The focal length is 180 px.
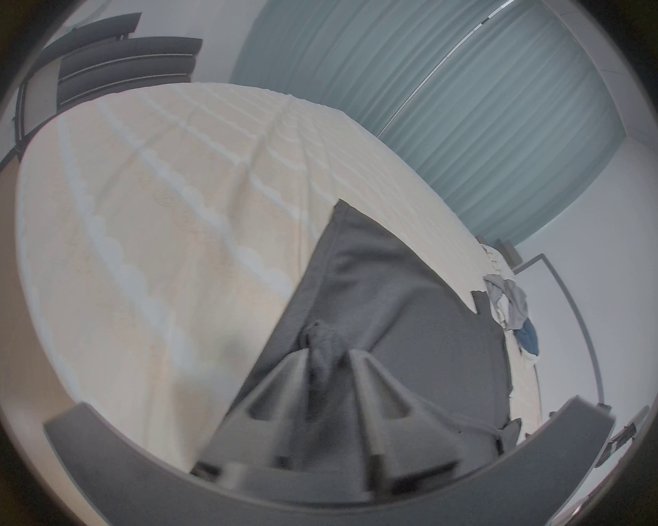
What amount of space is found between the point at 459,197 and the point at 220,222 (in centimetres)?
174.2

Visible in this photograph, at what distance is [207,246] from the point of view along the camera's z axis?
111 mm

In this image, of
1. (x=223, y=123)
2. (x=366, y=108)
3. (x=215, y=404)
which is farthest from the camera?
(x=366, y=108)

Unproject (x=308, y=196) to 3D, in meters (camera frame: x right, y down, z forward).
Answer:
(-0.023, -0.080, 0.204)

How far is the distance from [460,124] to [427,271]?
4.928 feet

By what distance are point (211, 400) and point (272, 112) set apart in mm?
492

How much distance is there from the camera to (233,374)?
0.271ft

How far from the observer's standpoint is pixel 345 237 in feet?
0.612

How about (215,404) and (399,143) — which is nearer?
(215,404)

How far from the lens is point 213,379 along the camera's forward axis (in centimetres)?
7.5

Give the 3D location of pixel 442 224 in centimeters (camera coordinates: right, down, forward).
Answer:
(42.0, -14.1, 57.1)

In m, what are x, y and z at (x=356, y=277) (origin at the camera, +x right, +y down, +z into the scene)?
(0.027, 0.013, 0.166)

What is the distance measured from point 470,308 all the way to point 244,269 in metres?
0.438

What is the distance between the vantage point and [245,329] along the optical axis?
0.327 ft

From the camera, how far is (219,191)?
139mm

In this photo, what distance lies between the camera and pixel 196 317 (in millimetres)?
86

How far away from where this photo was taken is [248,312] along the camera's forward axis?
0.106 metres

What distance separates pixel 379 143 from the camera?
873 mm

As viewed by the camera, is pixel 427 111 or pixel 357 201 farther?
pixel 427 111

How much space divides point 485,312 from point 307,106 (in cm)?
89.7

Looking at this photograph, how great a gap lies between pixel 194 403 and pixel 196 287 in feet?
0.221

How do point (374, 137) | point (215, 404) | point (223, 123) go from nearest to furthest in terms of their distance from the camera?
point (215, 404) → point (223, 123) → point (374, 137)

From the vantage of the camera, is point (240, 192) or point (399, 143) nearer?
point (240, 192)
